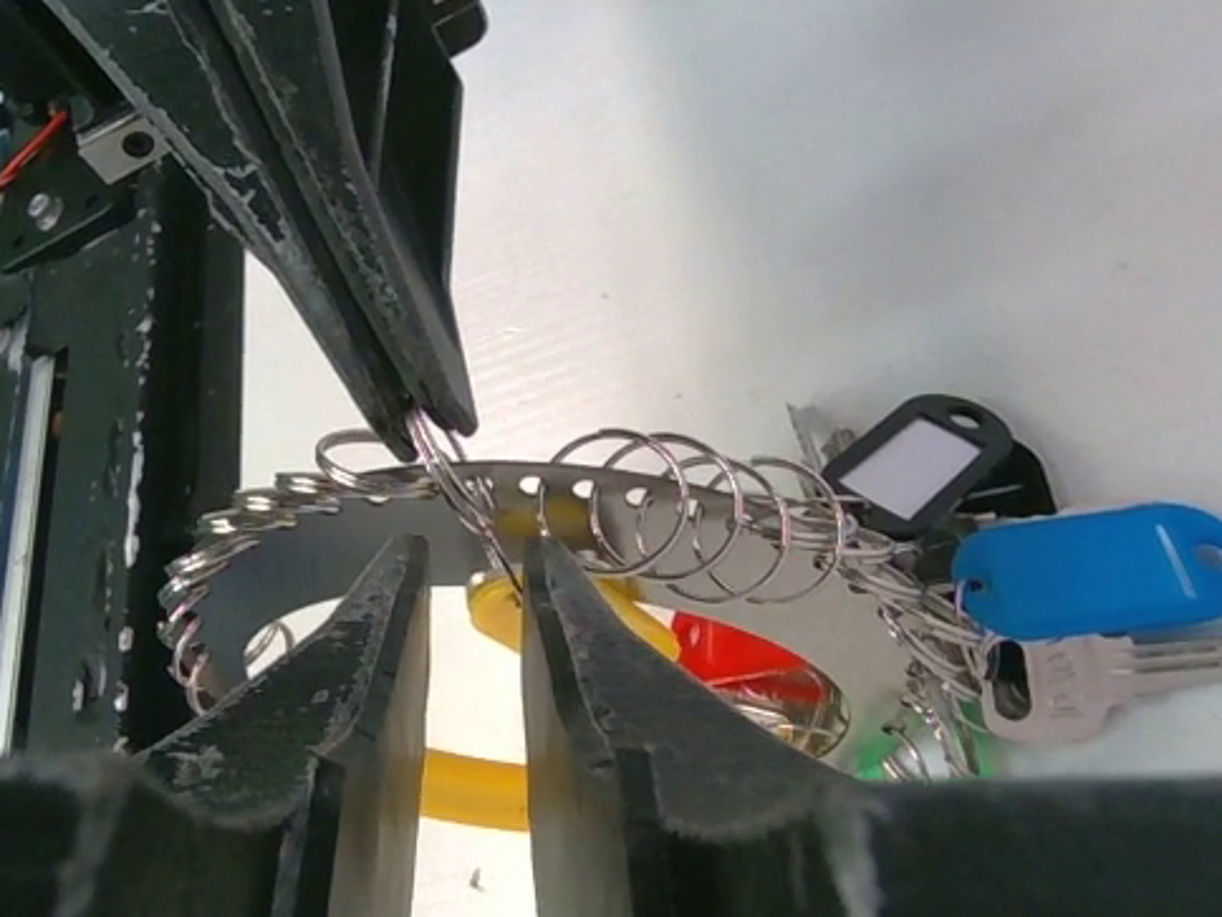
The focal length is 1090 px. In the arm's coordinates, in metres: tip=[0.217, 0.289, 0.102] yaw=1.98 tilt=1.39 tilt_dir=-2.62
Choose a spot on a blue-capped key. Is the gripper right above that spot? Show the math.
Blue-capped key: at (1142, 567)
Spot straight below the gripper: (473, 560)
Offset right in the picture ≈ 0.079 m
Offset up in the picture ≈ 0.008 m
Picture right, in the arm's axes = (cos(yaw), sin(yaw)) = (cos(1.98), sin(1.98)) = (-0.398, 0.917)
Picture up, in the arm's axes = (-sin(yaw), cos(yaw)) = (-0.917, -0.398)
Move = offset right × picture right + offset up × picture up = 0.079 × (-0.398, 0.917) + 0.008 × (-0.917, -0.398) = (-0.039, 0.069) m
New position = tip + move = (0.217, 0.289) + (-0.039, 0.069) = (0.178, 0.358) m
Distance to move = √((-0.039)² + 0.069²) = 0.079 m
Lined up (within 0.02 m)? 0.079 ≥ 0.02, so no
